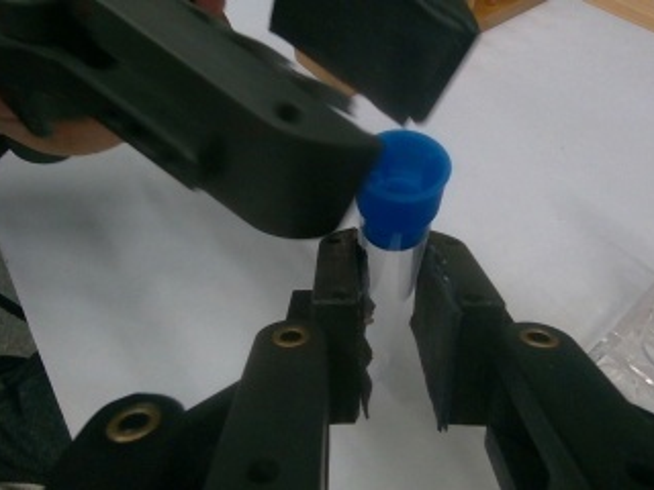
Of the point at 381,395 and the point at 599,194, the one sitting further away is the point at 599,194.
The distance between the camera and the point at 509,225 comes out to 0.256 m.
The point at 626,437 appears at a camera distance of 0.048 m.
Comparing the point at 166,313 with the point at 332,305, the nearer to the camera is the point at 332,305.
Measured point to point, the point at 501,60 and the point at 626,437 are 0.362 m apart.
